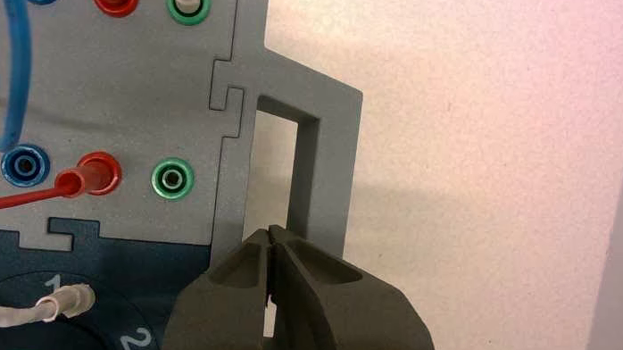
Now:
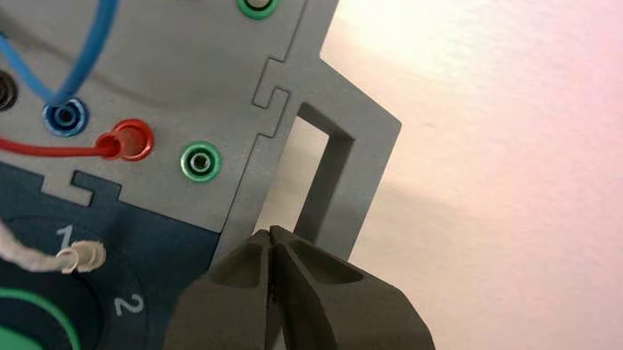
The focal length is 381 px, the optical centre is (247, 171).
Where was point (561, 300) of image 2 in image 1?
[387, 206]
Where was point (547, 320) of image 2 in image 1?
[379, 232]
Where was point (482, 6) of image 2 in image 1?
out of view
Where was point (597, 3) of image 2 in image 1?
out of view
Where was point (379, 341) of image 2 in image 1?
on the gripper
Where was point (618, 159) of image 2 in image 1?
[394, 34]
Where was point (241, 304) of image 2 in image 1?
on the gripper
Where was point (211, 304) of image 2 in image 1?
on the gripper
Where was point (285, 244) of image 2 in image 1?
on the gripper
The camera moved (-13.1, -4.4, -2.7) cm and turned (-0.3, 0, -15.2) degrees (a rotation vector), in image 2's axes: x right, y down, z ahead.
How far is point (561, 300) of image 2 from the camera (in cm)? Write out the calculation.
Match in image 1: (387, 206)
Lens distortion: small
Corrected for the turn = (387, 206) rotated by (0.3, 0, 15.2) degrees = (373, 239)
Shift in x = 373 − 561 = -188 px
Pixels from centre = 373 − 247 = 126 px
Depth = (focal length × move right − pixels from centre × move ahead) ÷ shift = (381 × (-13.1) − 126 × (-2.7)) ÷ (-188) = (-4991.1 − (-340.2)) ÷ (-188) = -4650.9 ÷ (-188) = 24.7 cm
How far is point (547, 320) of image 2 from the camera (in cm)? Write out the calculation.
Match in image 1: (379, 232)
Lens distortion: small
Corrected for the turn = (379, 232) rotated by (0.3, 0, 15.2) degrees = (359, 262)
Shift in x = 359 − 547 = -188 px
Pixels from centre = 359 − 247 = 112 px
Depth = (focal length × move right − pixels from centre × move ahead) ÷ shift = (381 × (-13.1) − 112 × (-2.7)) ÷ (-188) = (-4991.1 − (-302.4)) ÷ (-188) = -4688.7 ÷ (-188) = 24.9 cm
